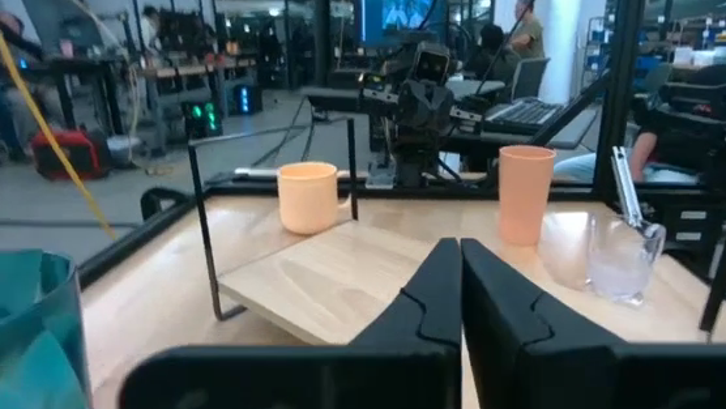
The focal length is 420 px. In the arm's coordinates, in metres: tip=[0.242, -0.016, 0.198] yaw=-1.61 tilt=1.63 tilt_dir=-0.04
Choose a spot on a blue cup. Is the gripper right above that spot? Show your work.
Blue cup: pixel (45, 383)
Where the gripper would land: below the image
Error right in the image: about -0.173 m
Error up in the image: about 0.054 m
Image right, in the arm's axes = (cos(yaw), sin(yaw)) = (cos(-1.61), sin(-1.61)) = (-0.039, -0.999)
Image up, in the arm's axes = (-sin(yaw), cos(yaw)) = (0.999, -0.039)
Move = error right * image right + error up * image up = -0.173 * (-0.039, -0.999) + 0.054 * (0.999, -0.039) = (0.061, 0.171) m
Target = tip + move = (0.242, -0.016) + (0.061, 0.171) = (0.303, 0.155) m
Length of the move = sqrt(0.061^2 + 0.171^2) = 0.182 m
Lined up (within 0.02 m)? 0.182 >= 0.02, so no
